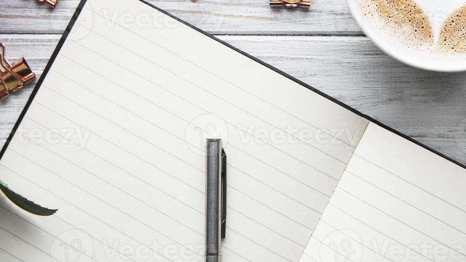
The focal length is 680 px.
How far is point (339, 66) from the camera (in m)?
0.320
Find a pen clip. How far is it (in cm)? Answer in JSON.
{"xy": [223, 192], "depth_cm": 30.6}
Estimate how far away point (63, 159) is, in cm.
31.1
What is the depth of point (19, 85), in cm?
31.9
